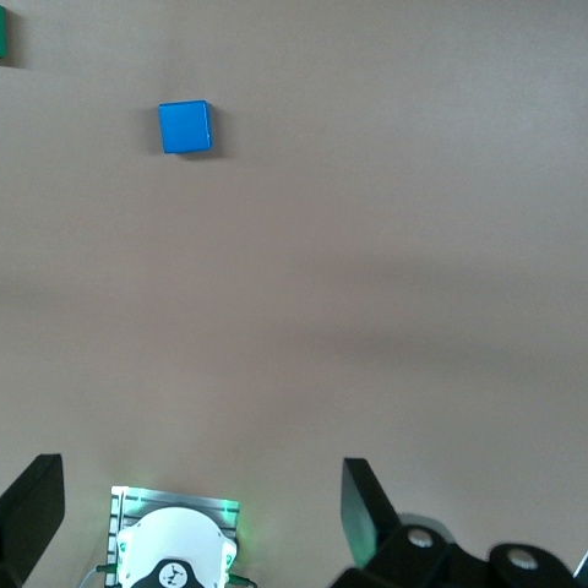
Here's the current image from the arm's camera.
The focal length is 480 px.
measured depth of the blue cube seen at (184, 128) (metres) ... 0.486
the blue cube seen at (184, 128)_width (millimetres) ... 54
